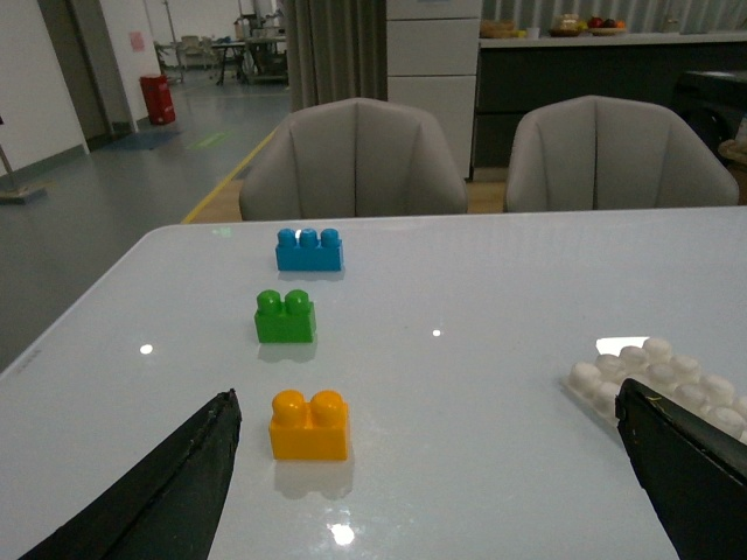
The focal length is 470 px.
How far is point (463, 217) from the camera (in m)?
0.89
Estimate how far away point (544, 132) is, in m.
1.00
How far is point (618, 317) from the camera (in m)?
0.58
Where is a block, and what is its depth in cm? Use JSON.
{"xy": [307, 431], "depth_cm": 38.7}
